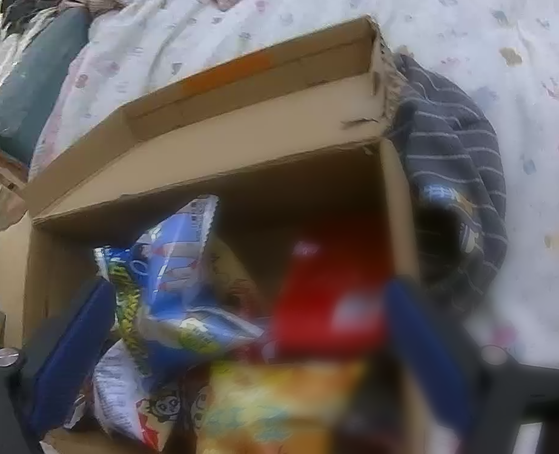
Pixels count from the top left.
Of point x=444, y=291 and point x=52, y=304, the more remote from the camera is point x=52, y=304.
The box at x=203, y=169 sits 19.9 cm from the camera.
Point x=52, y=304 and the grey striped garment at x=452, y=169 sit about 32.0 cm from each other.
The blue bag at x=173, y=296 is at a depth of 18.1 cm.
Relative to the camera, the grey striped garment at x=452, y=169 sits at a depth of 21.7 cm.
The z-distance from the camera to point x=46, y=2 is 64.5 cm.
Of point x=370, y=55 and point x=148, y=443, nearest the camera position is point x=148, y=443.
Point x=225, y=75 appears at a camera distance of 33.5 cm.
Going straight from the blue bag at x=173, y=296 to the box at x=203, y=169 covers 7.0 cm.
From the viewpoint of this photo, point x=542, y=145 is 22.4 cm away.
